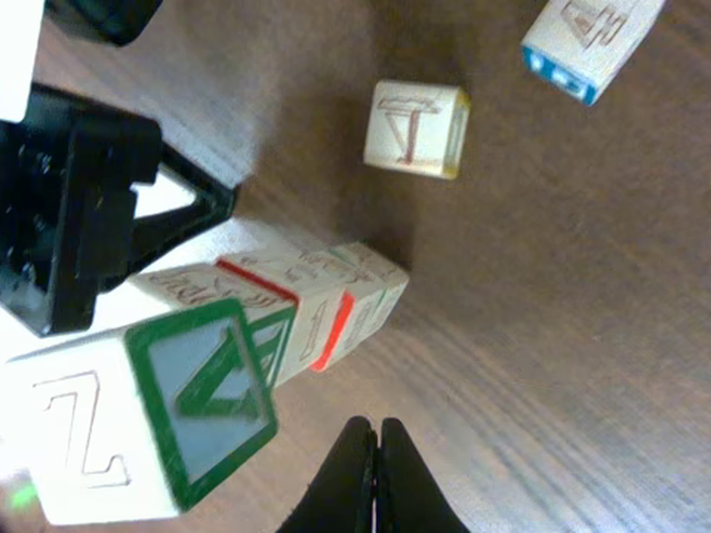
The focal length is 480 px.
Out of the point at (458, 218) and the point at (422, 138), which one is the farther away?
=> point at (458, 218)
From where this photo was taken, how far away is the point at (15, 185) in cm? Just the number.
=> 13.9
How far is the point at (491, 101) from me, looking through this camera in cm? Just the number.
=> 18.9
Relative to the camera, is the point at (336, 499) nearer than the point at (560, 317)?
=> Yes
